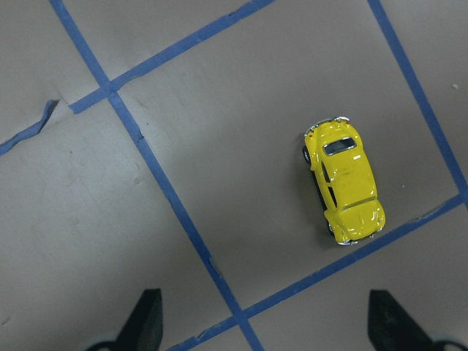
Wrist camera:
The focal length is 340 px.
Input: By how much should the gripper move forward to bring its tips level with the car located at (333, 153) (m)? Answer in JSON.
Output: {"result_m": 0.121}
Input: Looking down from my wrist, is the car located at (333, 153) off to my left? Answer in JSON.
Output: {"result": false}
